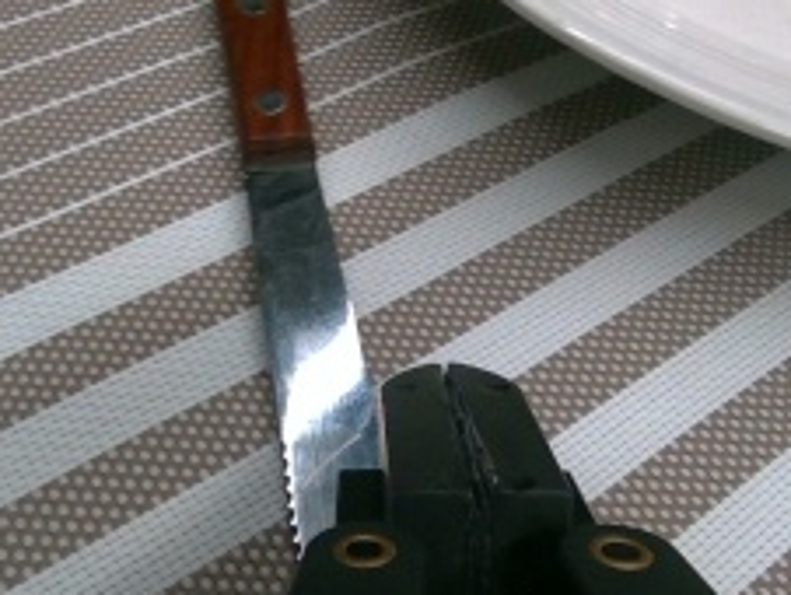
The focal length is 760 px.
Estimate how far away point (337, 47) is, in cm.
15.7
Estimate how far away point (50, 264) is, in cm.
12.7
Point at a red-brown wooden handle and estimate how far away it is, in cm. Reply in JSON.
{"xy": [278, 141], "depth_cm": 13.8}
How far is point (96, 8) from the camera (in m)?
0.157
